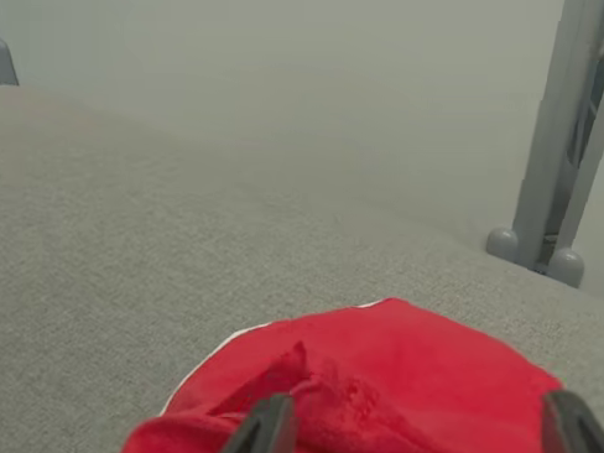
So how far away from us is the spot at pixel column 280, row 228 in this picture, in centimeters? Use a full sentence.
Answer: Looking through the camera, the spot at pixel column 280, row 228 is about 40.1 cm away.
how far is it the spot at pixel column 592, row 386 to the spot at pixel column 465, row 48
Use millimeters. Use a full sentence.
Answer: The Euclidean distance from the spot at pixel column 592, row 386 to the spot at pixel column 465, row 48 measures 439 mm.
